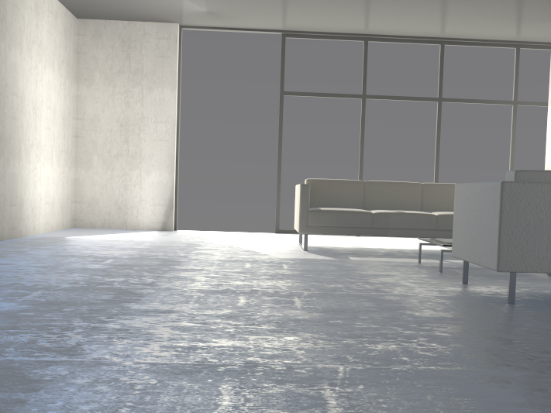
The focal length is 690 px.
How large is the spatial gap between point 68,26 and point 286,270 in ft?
16.3

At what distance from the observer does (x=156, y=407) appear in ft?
5.10

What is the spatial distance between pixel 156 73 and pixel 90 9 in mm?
1016

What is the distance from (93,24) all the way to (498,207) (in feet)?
20.9

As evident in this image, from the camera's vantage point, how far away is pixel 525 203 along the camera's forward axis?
10.7 ft

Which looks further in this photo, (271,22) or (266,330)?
(271,22)

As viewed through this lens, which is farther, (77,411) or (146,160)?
(146,160)

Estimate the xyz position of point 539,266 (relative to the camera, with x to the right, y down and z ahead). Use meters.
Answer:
(1.28, 0.29, 3.28)

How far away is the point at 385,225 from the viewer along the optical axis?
19.9ft

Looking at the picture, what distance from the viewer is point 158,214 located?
27.6 feet

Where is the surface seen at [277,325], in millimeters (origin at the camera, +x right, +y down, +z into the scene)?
(9, 449, 2568)

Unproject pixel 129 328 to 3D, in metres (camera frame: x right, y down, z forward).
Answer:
(-0.52, 0.43, 2.45)

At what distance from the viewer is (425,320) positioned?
278cm

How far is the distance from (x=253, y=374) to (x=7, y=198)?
494 centimetres

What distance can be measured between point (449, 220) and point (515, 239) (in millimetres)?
2826

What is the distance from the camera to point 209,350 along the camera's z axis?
2.13 metres

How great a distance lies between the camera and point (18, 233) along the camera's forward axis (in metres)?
6.50

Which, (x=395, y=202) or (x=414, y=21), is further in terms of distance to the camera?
(x=414, y=21)

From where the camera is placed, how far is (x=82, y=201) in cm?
838

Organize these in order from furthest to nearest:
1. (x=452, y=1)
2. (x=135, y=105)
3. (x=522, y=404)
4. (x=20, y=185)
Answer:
(x=135, y=105)
(x=452, y=1)
(x=20, y=185)
(x=522, y=404)

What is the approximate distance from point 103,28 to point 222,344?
6.91 m

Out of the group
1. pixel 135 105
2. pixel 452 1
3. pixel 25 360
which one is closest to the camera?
pixel 25 360

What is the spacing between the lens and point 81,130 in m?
8.37
